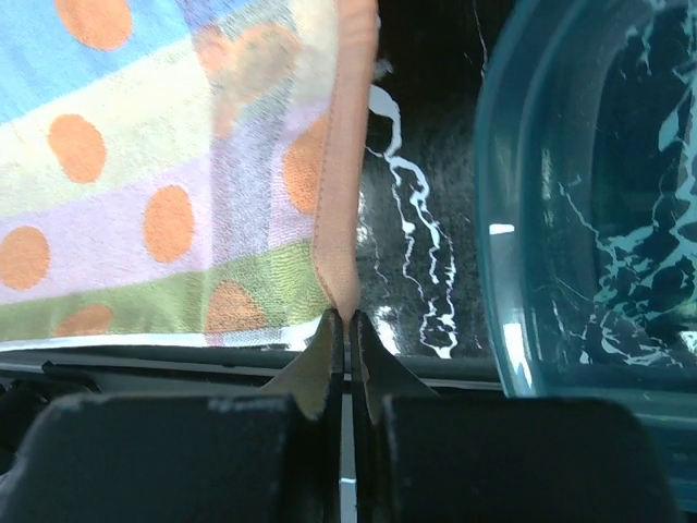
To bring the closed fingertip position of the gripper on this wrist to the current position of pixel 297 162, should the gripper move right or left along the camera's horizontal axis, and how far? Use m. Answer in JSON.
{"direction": "left", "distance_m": 0.025}

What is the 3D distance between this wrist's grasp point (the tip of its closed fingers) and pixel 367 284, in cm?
12.5

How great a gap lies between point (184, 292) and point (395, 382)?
0.198 metres

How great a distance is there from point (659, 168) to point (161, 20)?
0.810 ft

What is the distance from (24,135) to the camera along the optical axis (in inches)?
10.72

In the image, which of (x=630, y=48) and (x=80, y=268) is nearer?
(x=630, y=48)

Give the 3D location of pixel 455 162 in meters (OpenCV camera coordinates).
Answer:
(0.052, -0.052, 0.214)

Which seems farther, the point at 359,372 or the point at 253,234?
the point at 253,234

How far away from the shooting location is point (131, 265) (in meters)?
0.268

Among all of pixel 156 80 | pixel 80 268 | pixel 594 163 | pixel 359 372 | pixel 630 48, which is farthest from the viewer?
pixel 80 268

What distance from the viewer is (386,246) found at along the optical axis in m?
0.254

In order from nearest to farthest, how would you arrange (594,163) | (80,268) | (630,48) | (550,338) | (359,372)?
(359,372), (630,48), (594,163), (550,338), (80,268)

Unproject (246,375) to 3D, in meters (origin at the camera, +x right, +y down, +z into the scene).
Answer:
(-0.092, 0.094, 0.367)

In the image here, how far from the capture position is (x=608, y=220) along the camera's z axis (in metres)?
0.208

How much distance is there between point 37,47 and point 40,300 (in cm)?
16.8

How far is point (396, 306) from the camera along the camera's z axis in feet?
0.908

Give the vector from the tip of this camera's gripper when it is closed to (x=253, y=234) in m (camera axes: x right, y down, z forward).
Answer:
(-0.051, -0.036, 0.077)

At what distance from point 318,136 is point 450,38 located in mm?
71

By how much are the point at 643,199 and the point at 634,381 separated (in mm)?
121

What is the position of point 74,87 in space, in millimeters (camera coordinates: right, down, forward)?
(-162, -104, 245)

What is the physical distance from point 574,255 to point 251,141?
0.178m

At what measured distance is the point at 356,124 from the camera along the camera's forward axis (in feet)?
0.523

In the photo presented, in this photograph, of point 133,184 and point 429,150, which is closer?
point 429,150

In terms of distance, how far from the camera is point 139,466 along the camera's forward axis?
3.1 cm

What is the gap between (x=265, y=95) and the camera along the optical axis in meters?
0.206

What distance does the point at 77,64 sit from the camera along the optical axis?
23.7cm

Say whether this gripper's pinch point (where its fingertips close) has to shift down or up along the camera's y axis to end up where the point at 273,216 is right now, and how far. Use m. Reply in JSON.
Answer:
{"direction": "up", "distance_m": 0.045}
